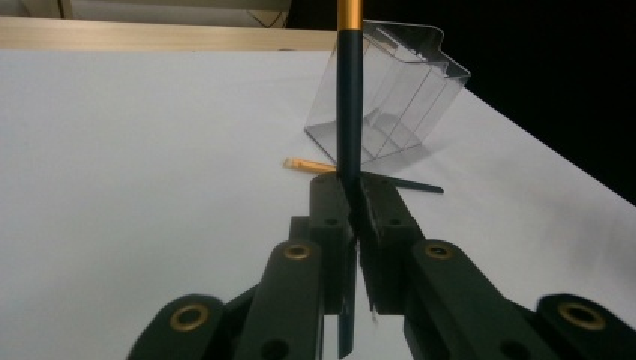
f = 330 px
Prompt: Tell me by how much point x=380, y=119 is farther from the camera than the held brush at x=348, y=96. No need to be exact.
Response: 150 mm

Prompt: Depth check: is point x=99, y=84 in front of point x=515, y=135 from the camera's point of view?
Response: yes

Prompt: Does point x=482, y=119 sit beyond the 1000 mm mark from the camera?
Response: no

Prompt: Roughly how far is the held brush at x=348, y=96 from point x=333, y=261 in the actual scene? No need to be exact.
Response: 43 mm

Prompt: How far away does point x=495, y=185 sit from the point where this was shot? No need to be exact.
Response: 337 mm

